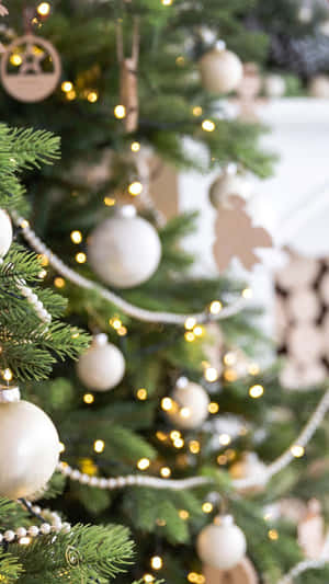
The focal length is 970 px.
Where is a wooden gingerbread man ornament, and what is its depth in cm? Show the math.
Pixel: (237, 236)
Edge pixels: (231, 196), (247, 268)
Size in pixels = sqrt((247 - 231)**2 + (268 - 196)**2) = 74 px
Real size ~ 7.5 cm
Distance = focal length * real size / size in pixels = 970 * 7.5 / 74 = 98.3 cm
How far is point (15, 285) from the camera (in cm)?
72.4
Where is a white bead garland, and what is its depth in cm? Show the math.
Pixel: (113, 296)
Edge pixels: (12, 217), (231, 316)
Size in pixels = sqrt((231 - 12)**2 + (316 - 217)**2) = 240 px
Real size ~ 26.6 cm
Distance = focal length * real size / size in pixels = 970 * 26.6 / 240 = 107.5 cm
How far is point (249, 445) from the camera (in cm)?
135.9
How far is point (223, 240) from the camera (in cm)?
99.1
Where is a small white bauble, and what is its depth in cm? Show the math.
Pixel: (124, 249)
Edge pixels: (121, 287), (129, 205)
Size in pixels = sqrt((129 - 121)**2 + (287 - 205)**2) = 82 px
Real size ~ 9.0 cm
Distance = focal length * real size / size in pixels = 970 * 9.0 / 82 = 106.5 cm
